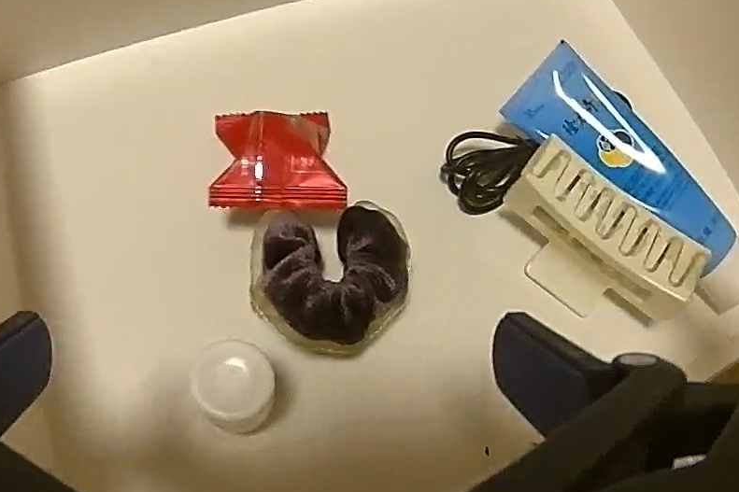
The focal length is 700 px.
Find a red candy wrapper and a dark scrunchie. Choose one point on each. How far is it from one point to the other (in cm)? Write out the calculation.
Red candy wrapper: pixel (277, 169), depth ≈ 26.7 cm
Dark scrunchie: pixel (319, 308), depth ≈ 23.5 cm
Difference in the image plane ≈ 4.9 cm
Depth difference = 26.7 - 23.5 = 3.2 cm
Straight-line distance = √(difference in the image plane² + depth difference²) = √(4.9² + 3.2²) = 5.9 cm
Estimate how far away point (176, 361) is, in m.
0.265
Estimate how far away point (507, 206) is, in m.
0.296
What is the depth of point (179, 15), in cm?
33.5
